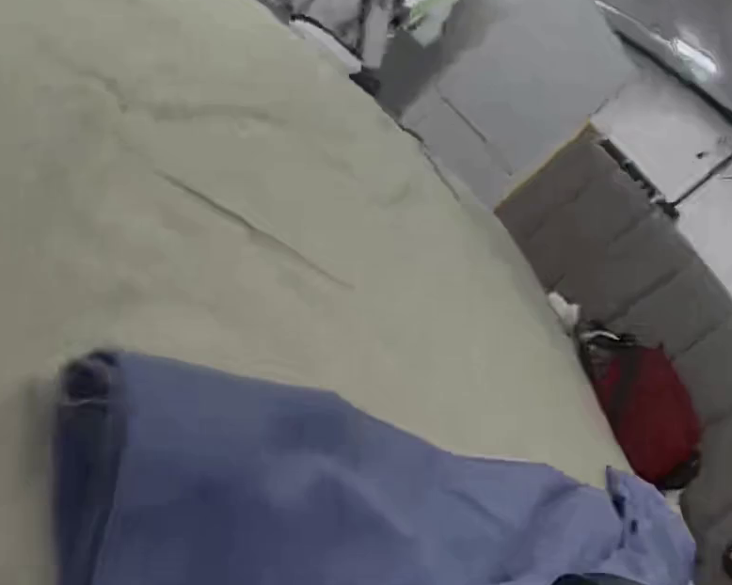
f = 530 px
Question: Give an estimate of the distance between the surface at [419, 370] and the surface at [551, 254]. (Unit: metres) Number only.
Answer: 1.057

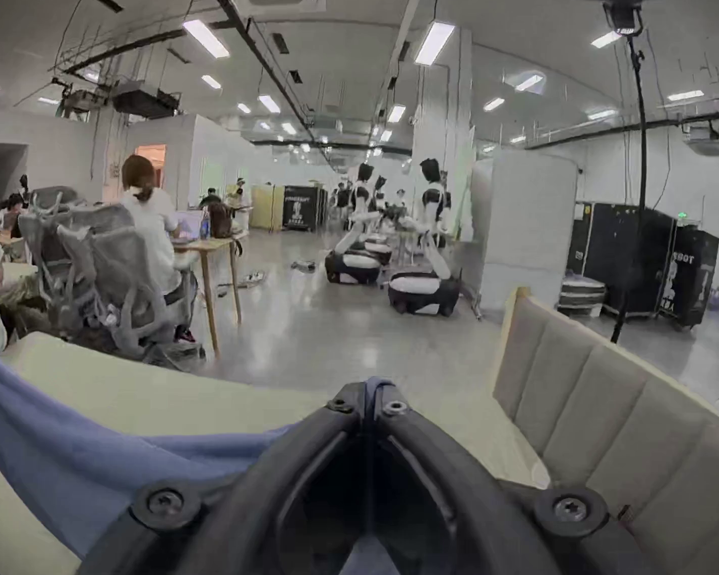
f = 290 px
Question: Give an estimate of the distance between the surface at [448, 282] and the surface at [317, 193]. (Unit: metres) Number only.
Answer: 5.307

